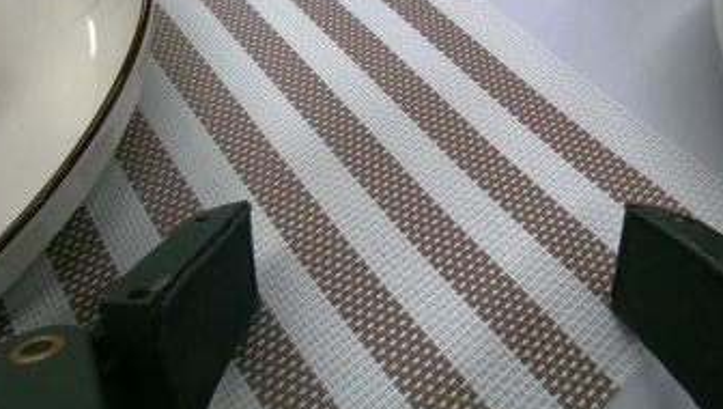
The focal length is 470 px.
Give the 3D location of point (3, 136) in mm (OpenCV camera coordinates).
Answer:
(-90, -17, 123)

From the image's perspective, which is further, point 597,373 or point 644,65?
point 644,65

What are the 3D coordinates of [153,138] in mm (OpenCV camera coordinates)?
(-54, -17, 126)

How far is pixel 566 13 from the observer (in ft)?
0.465

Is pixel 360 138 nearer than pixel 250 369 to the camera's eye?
No

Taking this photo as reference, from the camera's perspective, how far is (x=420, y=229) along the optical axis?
108mm

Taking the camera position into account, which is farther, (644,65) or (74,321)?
(644,65)

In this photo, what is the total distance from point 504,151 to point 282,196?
0.186 feet

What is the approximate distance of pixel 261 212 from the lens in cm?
11.3

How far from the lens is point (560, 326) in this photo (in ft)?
0.313

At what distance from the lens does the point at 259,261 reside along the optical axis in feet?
0.351

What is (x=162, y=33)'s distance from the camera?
14.5cm

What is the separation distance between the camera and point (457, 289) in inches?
3.97

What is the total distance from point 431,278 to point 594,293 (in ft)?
0.117

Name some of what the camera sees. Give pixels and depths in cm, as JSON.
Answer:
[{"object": "striped mat", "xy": [412, 216], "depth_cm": 11.0}]

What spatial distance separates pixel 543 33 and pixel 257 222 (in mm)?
101

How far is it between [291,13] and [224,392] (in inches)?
4.33

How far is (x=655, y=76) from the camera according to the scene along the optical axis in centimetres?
12.7
